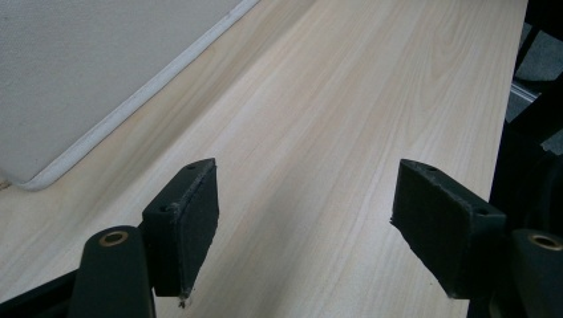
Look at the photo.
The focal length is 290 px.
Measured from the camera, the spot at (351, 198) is 19.2cm away.
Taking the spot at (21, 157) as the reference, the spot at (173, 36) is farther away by 4.8cm.
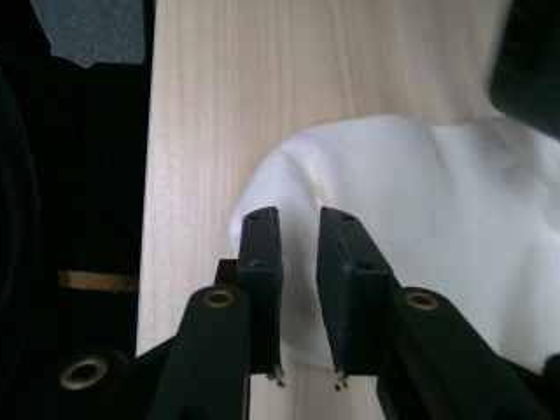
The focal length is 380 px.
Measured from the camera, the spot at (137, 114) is 26.6cm away.
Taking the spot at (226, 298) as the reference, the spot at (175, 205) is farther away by 7.5cm.
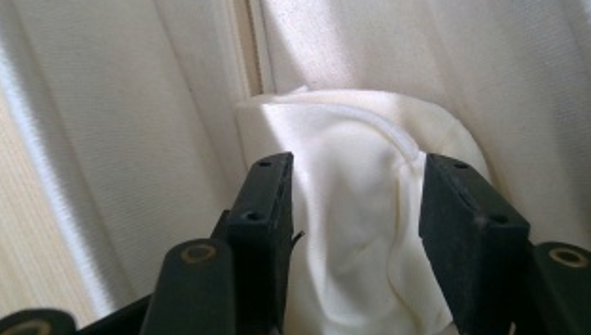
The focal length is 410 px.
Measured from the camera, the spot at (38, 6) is 8.5cm away.
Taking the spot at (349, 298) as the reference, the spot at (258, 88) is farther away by 4.3cm.
